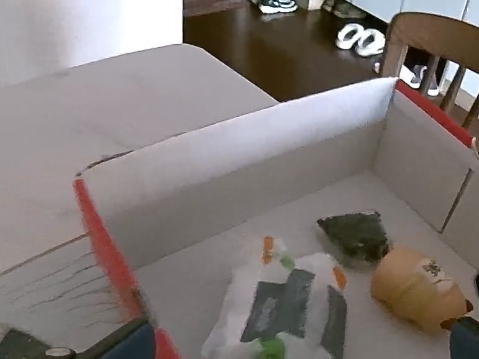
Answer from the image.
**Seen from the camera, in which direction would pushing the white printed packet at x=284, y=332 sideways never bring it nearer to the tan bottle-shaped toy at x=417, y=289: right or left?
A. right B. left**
B.

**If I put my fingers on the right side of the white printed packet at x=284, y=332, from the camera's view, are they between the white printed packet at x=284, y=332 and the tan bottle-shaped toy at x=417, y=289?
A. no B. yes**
B.

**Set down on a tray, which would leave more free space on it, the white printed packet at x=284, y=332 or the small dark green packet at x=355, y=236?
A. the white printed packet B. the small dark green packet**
B.

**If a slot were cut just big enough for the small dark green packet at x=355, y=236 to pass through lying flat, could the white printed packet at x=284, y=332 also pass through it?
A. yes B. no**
B.

